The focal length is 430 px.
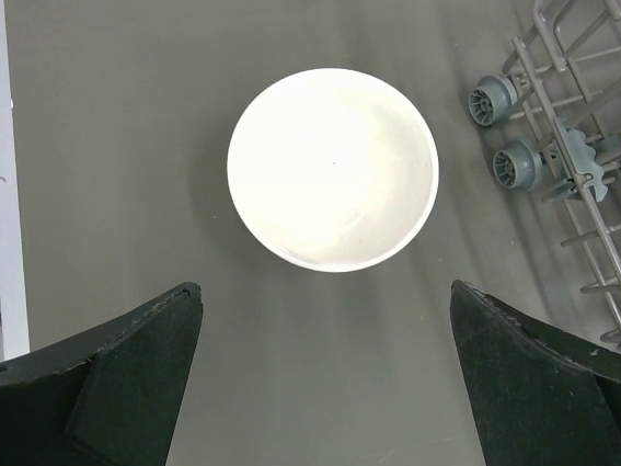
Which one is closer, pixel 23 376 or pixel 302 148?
pixel 23 376

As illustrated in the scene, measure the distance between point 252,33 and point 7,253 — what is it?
0.753 ft

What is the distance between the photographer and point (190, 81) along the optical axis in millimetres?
306

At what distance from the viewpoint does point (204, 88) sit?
0.30m

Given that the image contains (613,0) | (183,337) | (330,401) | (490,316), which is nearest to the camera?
(490,316)

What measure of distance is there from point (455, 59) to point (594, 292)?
18.9cm

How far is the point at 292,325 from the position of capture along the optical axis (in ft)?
0.90

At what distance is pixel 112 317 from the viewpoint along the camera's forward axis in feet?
0.90

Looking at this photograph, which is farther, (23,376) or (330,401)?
(330,401)

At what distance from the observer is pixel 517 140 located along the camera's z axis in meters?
0.27

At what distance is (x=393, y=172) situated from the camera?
0.849 ft

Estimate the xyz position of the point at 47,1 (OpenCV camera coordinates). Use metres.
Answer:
(-0.192, -0.169, 0.316)

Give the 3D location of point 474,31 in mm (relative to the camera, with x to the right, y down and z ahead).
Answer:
(124, -152, 319)

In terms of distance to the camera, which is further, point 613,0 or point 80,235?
point 80,235

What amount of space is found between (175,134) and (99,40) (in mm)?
93

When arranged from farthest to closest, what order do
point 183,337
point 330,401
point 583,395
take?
point 330,401
point 183,337
point 583,395

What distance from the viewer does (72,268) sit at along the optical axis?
0.28 metres

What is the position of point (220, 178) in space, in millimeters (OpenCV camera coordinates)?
(-61, -37, 293)

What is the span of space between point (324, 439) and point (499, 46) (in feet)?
1.00

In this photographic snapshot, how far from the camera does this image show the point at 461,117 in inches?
12.01

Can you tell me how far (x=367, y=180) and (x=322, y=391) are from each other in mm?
138

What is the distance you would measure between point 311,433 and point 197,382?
78 mm

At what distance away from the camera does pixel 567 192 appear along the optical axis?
0.743 feet
